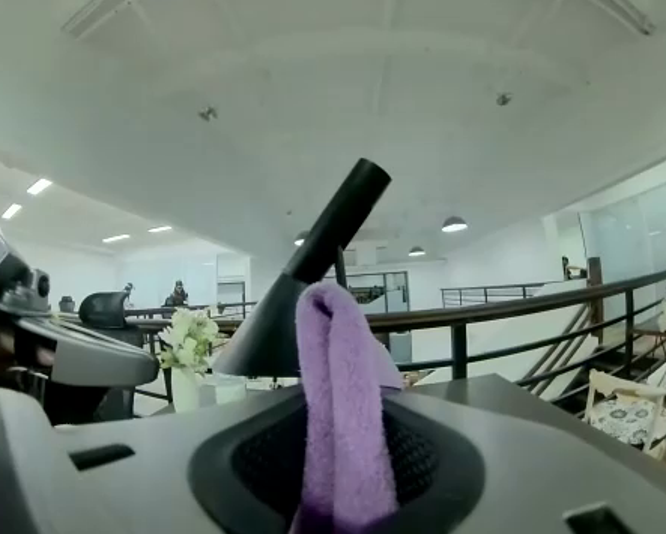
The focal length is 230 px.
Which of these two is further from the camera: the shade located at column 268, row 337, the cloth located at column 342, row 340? the shade
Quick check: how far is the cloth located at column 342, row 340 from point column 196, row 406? 0.71 m
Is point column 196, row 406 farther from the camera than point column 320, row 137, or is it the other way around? point column 320, row 137
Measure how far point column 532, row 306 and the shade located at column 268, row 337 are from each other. 1.20 m
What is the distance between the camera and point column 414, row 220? 6.37 m
